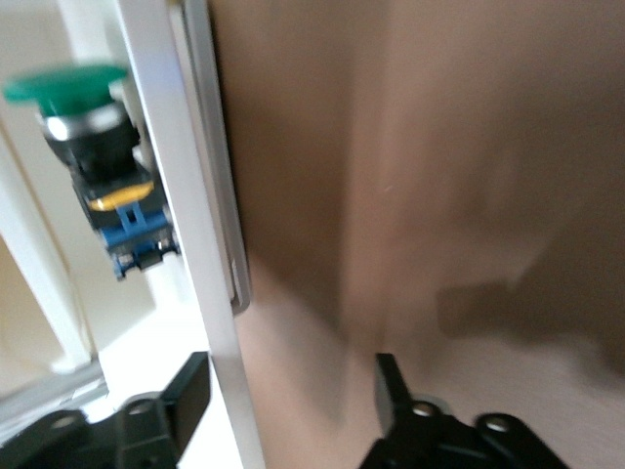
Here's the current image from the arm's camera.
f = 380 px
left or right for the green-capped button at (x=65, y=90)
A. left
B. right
A. left
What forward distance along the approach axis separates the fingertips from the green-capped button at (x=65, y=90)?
1.4 cm.
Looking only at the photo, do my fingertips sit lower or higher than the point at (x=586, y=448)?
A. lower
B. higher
B. higher
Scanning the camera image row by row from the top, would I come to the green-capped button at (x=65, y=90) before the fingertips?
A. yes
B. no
A. yes
